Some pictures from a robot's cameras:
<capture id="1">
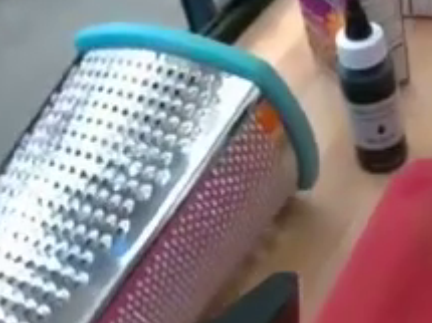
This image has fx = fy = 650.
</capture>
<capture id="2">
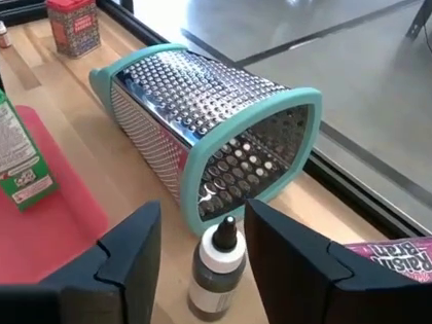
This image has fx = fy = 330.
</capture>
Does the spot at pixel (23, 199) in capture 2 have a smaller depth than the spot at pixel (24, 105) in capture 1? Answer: yep
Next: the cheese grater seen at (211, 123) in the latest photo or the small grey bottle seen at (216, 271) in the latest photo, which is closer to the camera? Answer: small grey bottle
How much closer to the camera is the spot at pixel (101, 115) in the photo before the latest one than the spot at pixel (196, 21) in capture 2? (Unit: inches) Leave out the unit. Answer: 86.7
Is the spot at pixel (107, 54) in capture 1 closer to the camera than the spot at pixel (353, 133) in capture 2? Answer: yep
